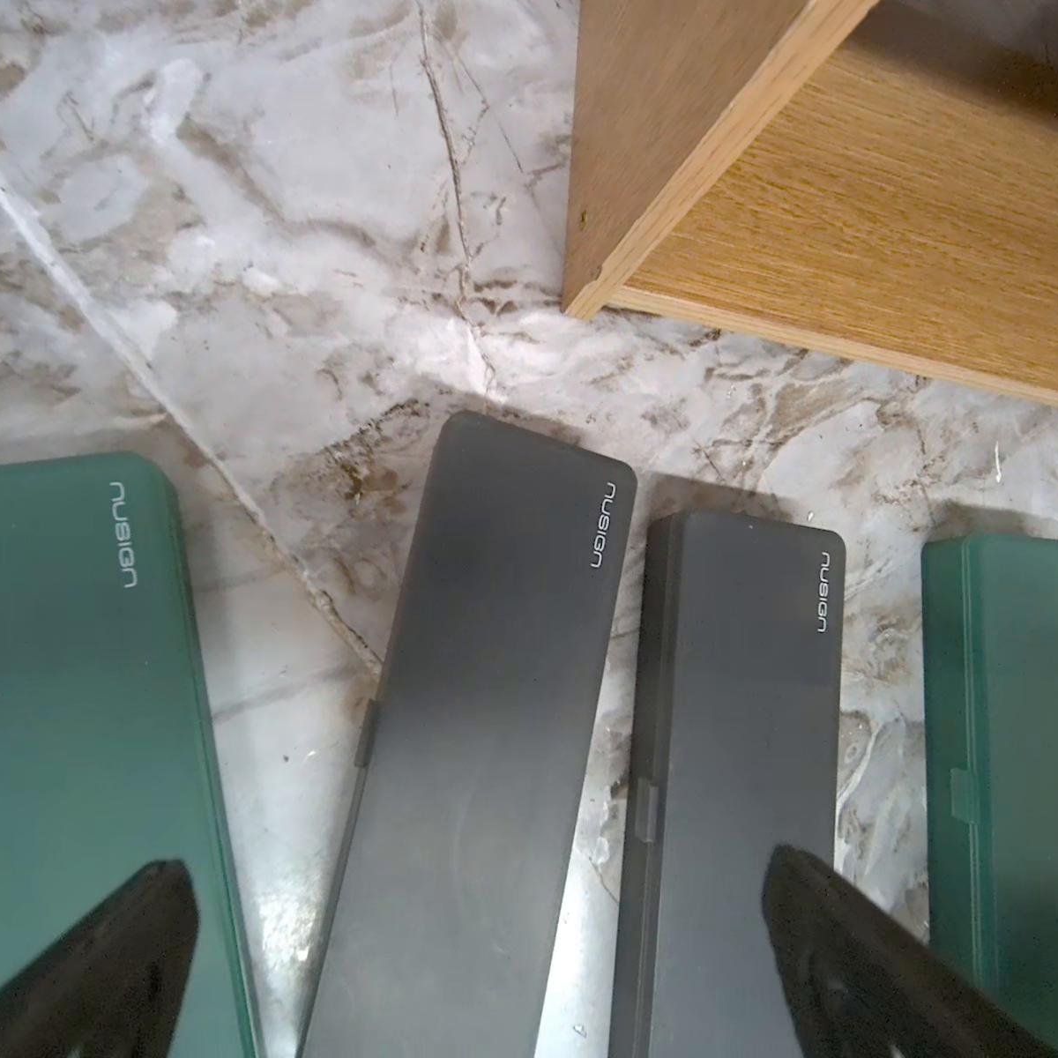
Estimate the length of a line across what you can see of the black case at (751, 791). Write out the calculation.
Actual size ≈ 7.2 cm
Opposite edges: (630, 782), (834, 798)
Size in pixels = √((834 - 630)² + (798 - 782)²) = 205 px
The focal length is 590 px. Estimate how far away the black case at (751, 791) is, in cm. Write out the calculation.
Depth = focal length · actual size / size in pixels = 590 · 7.2 / 205 = 20.7 cm
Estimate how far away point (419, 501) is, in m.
0.208
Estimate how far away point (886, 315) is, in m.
0.239
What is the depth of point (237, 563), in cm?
19.1
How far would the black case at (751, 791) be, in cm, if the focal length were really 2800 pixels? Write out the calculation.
Depth = focal length · actual size / size in pixels = 2800 · 7.2 / 205 = 98.3 cm
